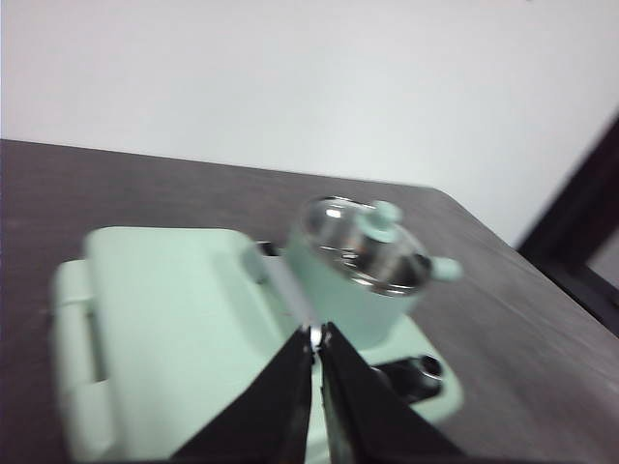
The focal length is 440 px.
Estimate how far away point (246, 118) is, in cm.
77.7
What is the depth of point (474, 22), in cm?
88.3
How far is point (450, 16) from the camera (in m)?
0.846
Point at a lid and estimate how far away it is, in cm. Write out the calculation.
Location: (360, 239)
Opposite edges: (304, 205), (428, 272)
Span in pixels = √((428 - 304)² + (272 - 205)²) = 141 px
True span ≈ 15.1 cm
Distance from the camera = focal length · true span / span in pixels = 440 · 15.1 / 141 = 47.1 cm
